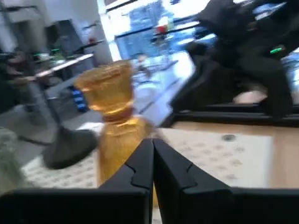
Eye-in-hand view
What depth would a depth sensor at the camera report for the surface at x=175, y=125?
=> The distance between the lens and the surface at x=175, y=125 is 21.8 inches.
camera to the surface at x=103, y=157 distance pls
=> In this image, the depth of the surface at x=103, y=157 is roughly 5.7 inches.
How far off is the amber holder at x=115, y=125 from whoever took this picture?
=> From the viewpoint of this photo, the amber holder at x=115, y=125 is 5.5 inches away.
